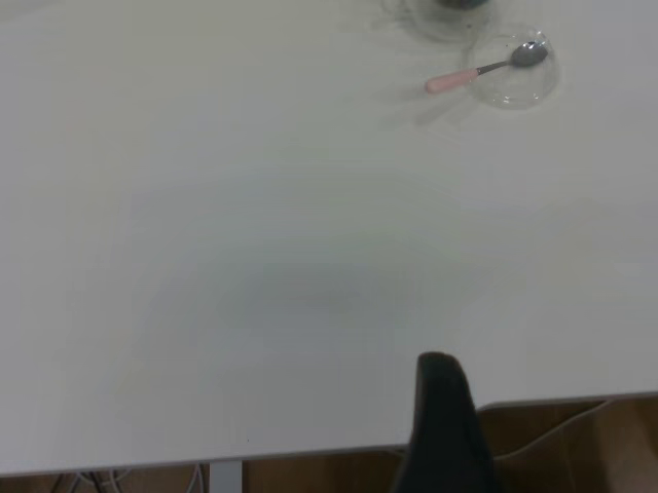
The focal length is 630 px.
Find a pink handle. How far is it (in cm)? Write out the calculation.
Position in the image: (437, 84)
Edge pixels: (426, 87), (477, 75)
Apparent size = √((477 − 426)² + (87 − 75)²) = 52 px
Real size ≈ 4.9 cm
Distance = focal length × real size ÷ apparent size = 630 × 4.9 ÷ 52 = 59.4 cm
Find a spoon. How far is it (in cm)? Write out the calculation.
Position in the image: (531, 53)
Edge pixels: (426, 88), (545, 49)
Apparent size = √((545 − 426)² + (88 − 49)²) = 125 px
Real size ≈ 12.0 cm
Distance = focal length × real size ÷ apparent size = 630 × 12.0 ÷ 125 = 60.5 cm
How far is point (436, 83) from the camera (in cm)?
58.1
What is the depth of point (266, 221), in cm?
52.5
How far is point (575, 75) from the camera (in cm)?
58.4
